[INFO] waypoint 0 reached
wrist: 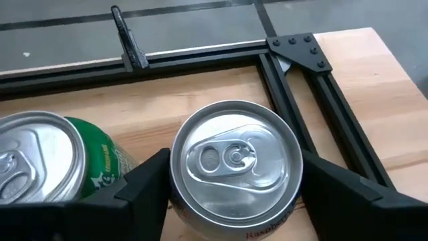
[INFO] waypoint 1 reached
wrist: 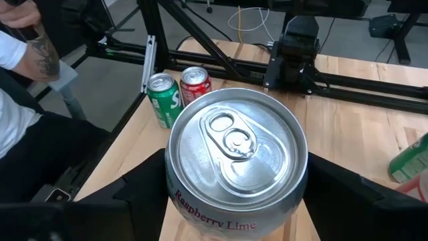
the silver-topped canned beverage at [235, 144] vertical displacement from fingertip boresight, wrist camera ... Up 1.7cm.
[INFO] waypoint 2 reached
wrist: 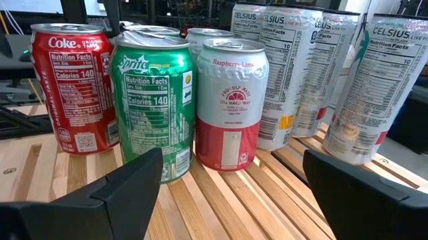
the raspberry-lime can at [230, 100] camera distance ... 17.9cm.
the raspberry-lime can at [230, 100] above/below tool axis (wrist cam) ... Up 0.8cm.
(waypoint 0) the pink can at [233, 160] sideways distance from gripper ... Left 0.4cm.
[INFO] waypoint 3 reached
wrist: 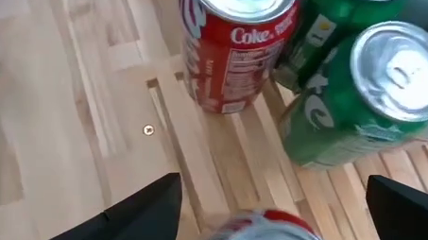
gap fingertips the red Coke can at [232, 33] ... 7.9cm.
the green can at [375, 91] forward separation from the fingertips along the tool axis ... 4.2cm.
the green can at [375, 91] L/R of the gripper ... Right.
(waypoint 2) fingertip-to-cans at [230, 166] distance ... 10.7cm.
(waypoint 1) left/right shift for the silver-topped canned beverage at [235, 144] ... Left 0.4cm.
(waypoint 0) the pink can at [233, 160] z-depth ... 9.0cm.
